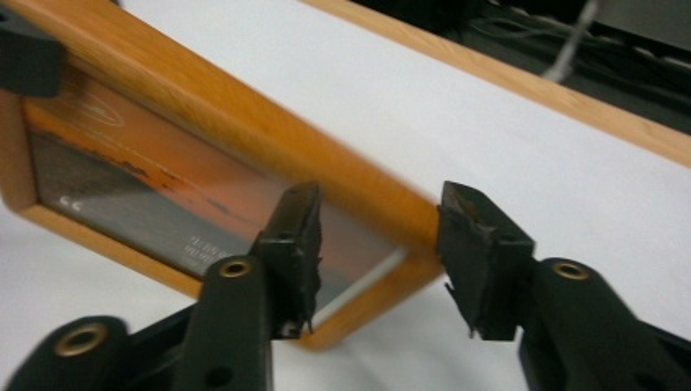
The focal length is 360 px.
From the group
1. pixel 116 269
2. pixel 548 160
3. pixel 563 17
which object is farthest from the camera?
pixel 563 17

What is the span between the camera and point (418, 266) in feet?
0.389

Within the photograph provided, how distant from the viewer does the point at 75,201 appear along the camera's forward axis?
174 mm

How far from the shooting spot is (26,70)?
0.080 metres

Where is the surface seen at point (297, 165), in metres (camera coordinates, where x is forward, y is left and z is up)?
(0.099, 0.013, 0.008)

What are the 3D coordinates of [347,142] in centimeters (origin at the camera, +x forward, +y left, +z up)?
(31.9, -0.3, 4.7)

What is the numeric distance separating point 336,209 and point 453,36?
1.854 m

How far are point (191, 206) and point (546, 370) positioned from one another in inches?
5.42

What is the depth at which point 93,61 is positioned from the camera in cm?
8.8

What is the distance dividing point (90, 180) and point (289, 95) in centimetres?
23.2

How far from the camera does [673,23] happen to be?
60.07 inches

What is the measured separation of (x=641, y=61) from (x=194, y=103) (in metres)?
2.238

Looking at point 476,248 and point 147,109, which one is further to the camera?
point 147,109

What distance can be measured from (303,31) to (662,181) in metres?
0.411

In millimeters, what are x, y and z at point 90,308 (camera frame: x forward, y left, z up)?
(215, 156, -70)

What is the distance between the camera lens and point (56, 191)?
0.173m

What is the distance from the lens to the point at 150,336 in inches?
2.46

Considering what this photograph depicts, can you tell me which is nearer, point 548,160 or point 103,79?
point 103,79

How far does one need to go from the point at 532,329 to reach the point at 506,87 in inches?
16.04

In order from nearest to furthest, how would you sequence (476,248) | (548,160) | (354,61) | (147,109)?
1. (476,248)
2. (147,109)
3. (548,160)
4. (354,61)

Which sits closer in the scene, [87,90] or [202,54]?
[87,90]

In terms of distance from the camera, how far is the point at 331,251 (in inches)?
5.19

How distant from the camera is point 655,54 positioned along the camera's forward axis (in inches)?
64.32
